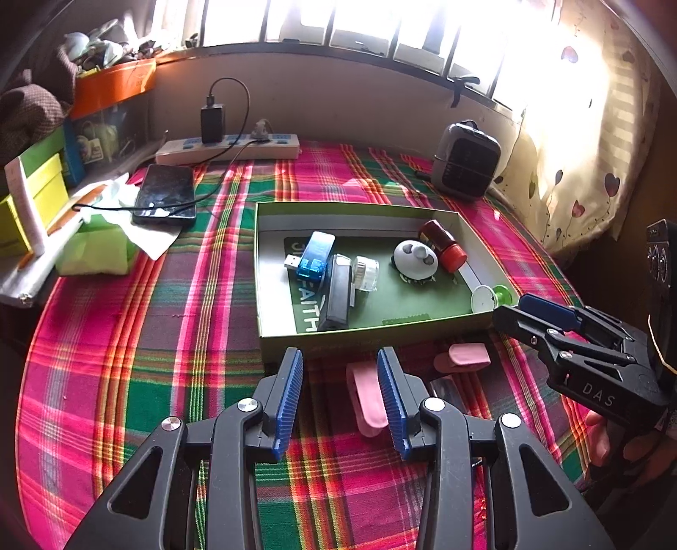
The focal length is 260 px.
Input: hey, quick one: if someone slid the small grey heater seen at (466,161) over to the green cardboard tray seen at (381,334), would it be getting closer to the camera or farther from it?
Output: closer
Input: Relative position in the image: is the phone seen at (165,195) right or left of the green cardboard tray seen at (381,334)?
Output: left
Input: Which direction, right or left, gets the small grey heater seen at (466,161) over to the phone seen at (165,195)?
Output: left
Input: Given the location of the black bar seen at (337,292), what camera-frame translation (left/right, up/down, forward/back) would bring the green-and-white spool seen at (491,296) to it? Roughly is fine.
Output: 14 cm left, 0 cm up and 3 cm back
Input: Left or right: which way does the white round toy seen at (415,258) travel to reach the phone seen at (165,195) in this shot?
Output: left
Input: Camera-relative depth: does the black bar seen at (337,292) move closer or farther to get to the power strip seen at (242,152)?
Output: farther
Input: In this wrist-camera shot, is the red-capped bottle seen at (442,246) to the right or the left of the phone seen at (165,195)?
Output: right
